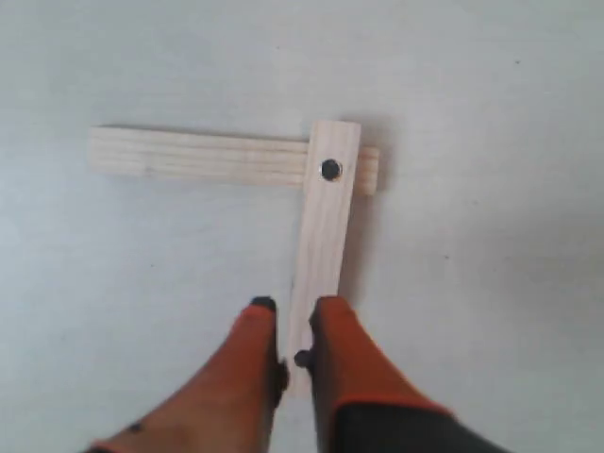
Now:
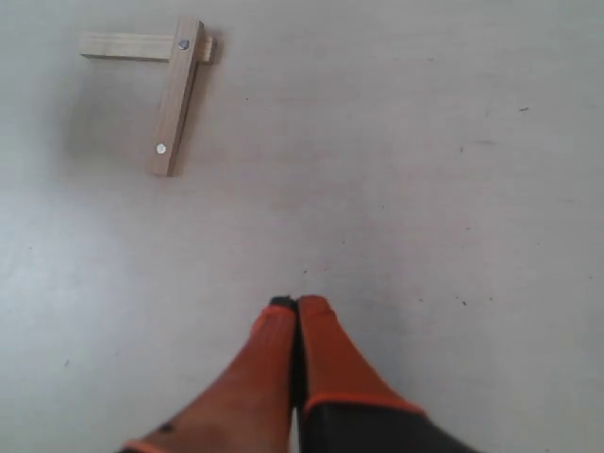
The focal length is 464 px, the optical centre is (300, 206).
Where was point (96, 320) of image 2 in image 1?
out of view
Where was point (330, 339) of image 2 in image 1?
on the gripper
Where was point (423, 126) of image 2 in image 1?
out of view
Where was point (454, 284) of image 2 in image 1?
out of view
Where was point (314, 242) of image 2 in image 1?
out of view
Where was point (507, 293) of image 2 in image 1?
out of view
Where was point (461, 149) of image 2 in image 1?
out of view
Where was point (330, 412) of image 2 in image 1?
on the gripper
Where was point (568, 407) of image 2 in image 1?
out of view
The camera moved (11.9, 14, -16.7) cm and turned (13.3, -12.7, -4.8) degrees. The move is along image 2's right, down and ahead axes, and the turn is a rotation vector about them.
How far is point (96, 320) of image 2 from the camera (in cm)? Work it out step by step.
Match in image 1: out of view, so can't triangulate
Depth ≈ 31.4 cm
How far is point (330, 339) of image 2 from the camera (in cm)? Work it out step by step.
Match in image 1: it moves with the camera, so can't triangulate
Depth ≈ 9.4 cm
